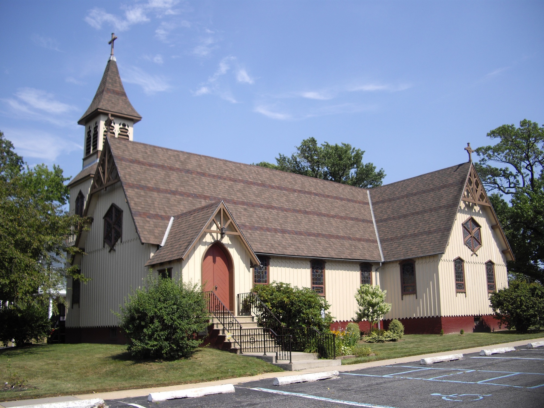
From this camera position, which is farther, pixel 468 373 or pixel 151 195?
pixel 151 195

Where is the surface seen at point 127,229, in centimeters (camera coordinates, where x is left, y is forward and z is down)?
(636, 2256, 111)

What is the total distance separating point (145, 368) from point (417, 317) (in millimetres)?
16854

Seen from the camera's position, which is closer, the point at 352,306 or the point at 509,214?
the point at 352,306

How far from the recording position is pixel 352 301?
27.1 m

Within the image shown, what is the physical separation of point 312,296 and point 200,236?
4786mm

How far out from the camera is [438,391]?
421 inches

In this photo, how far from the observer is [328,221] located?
2889cm

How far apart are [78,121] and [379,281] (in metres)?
20.4

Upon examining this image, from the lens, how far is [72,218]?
911 inches

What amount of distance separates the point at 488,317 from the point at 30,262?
75.8 ft

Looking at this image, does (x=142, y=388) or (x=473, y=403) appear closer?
(x=473, y=403)

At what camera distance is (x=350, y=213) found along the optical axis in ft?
102

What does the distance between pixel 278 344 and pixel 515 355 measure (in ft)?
25.0

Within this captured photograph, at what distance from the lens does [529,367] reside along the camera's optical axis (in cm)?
1349

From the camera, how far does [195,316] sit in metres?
16.2

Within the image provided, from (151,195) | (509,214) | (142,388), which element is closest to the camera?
(142,388)

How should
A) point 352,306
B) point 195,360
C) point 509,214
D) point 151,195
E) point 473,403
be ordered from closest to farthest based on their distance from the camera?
1. point 473,403
2. point 195,360
3. point 151,195
4. point 352,306
5. point 509,214

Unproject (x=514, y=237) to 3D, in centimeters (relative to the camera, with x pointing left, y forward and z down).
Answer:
(-1862, 3956, 256)

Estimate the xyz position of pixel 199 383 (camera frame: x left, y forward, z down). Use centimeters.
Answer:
(184, 1309, 456)

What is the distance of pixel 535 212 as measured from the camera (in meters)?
37.0

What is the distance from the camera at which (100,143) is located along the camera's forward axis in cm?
2961

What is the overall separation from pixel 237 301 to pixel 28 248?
8.37m
